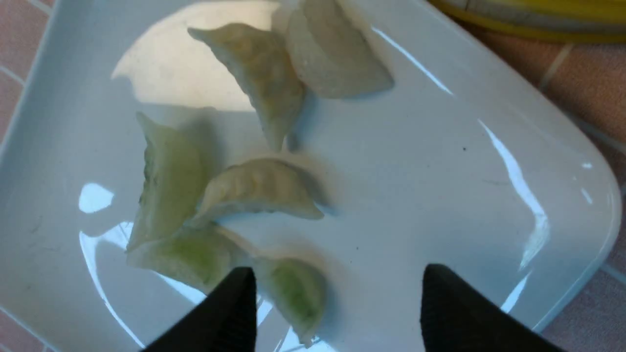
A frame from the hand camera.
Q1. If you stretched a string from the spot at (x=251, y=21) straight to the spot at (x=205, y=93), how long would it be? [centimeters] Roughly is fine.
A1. My estimate is 4 centimeters.

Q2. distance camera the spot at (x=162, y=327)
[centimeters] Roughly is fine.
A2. It's 23 centimeters away.

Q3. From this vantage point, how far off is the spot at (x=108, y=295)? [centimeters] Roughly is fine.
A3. 23 centimeters from the camera.

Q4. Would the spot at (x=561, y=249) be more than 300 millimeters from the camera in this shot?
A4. no

